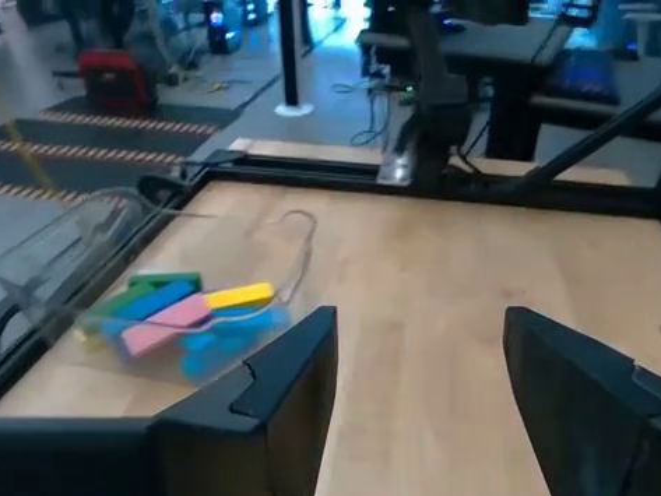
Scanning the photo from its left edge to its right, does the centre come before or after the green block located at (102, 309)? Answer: after
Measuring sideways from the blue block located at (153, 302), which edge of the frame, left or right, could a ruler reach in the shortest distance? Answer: left
